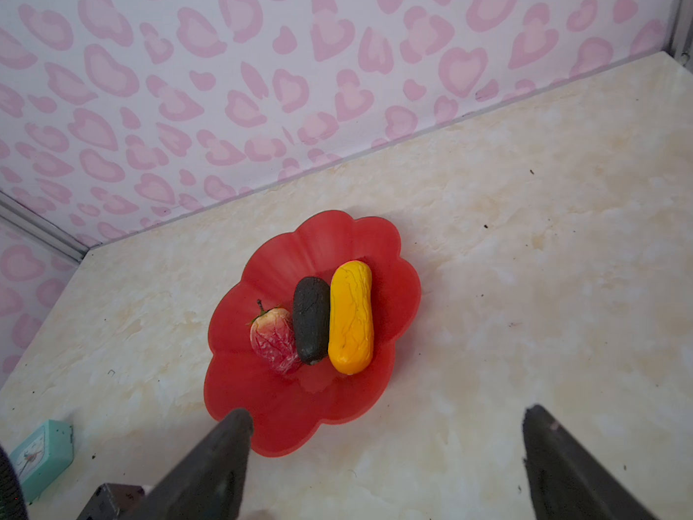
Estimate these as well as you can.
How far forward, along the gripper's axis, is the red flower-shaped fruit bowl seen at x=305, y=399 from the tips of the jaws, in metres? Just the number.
0.175

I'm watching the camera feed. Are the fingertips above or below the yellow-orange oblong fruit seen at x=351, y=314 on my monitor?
below

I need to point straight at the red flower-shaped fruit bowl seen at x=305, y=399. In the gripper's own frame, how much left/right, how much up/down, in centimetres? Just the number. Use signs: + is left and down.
[7.7, 20.9]

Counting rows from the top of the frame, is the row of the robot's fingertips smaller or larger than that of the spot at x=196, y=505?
smaller

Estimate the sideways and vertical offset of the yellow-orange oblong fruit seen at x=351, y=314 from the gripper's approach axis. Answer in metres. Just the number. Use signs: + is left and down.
[0.029, 0.134]

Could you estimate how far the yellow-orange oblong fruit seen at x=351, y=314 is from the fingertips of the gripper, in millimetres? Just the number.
250

